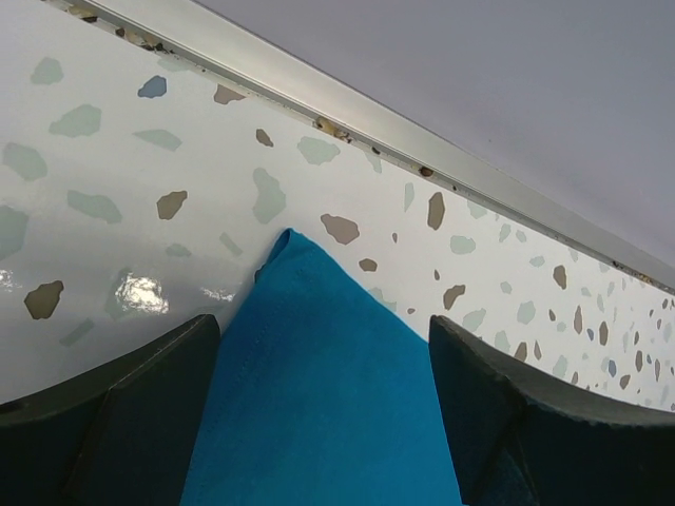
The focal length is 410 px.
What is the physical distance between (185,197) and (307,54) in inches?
3.70

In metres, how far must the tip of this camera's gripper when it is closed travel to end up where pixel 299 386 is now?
0.04

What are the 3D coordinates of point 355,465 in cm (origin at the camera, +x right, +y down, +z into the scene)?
(0.5, 9.6, 18.8)

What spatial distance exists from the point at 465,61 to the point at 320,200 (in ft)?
0.31

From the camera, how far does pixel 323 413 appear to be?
17.9cm

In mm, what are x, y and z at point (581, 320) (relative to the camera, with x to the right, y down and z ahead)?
(176, 48, 302)

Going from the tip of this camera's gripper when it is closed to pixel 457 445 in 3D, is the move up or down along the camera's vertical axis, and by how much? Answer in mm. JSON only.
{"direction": "down", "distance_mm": 28}

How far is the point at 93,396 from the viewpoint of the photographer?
0.08 metres

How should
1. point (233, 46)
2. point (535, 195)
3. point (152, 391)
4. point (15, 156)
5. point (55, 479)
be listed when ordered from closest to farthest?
point (55, 479) < point (152, 391) < point (15, 156) < point (233, 46) < point (535, 195)

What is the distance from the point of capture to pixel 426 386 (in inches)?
8.37

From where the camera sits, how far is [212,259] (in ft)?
0.51

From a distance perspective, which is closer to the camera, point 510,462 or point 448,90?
point 510,462

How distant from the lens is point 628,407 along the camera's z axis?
73mm

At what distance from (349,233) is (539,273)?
15.4cm

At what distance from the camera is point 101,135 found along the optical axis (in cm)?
13.5

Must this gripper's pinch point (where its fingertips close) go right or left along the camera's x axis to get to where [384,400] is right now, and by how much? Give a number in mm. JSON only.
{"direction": "right", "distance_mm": 27}

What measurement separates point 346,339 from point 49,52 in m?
0.15

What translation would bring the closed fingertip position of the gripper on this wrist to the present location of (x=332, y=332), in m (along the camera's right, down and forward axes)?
(0.003, 0.009, 0.033)

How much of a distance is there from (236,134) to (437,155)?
0.12 m

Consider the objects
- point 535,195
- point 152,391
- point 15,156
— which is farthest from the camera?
point 535,195

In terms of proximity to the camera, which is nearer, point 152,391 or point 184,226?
point 152,391

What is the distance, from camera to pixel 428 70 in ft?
0.64

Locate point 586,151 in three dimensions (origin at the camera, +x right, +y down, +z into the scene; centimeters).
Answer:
(14.7, -6.4, 24.7)

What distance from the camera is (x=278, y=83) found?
18.7 cm

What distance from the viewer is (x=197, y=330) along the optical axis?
12.7 cm

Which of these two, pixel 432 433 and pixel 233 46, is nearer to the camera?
pixel 233 46

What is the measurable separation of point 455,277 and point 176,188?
0.492 feet
